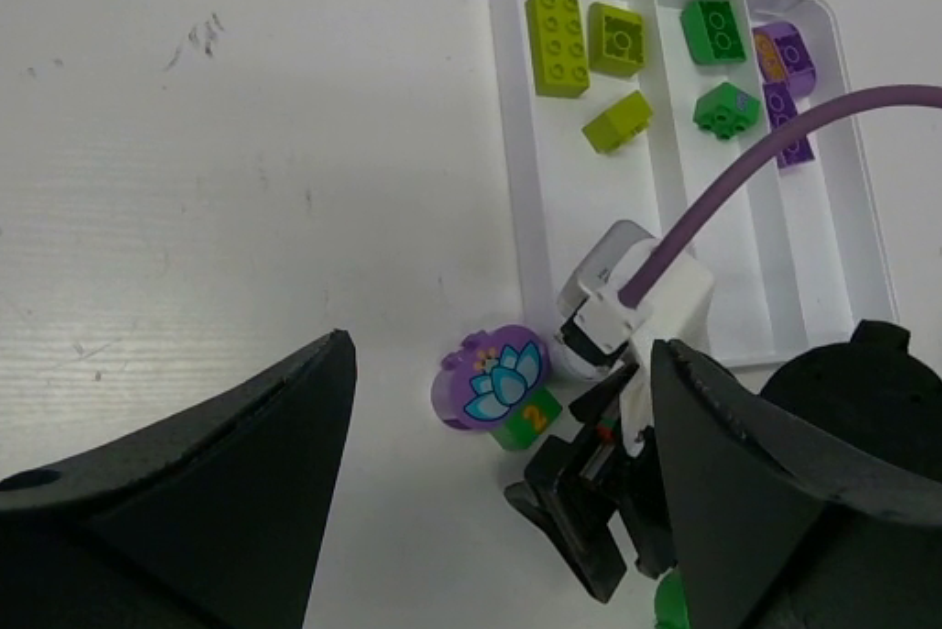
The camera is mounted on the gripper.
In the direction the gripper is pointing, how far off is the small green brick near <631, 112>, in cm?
Approximately 27.9 centimeters
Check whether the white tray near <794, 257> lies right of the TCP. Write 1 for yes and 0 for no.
1
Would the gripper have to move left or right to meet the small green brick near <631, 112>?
Right
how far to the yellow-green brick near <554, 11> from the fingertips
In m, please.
Approximately 0.356 meters
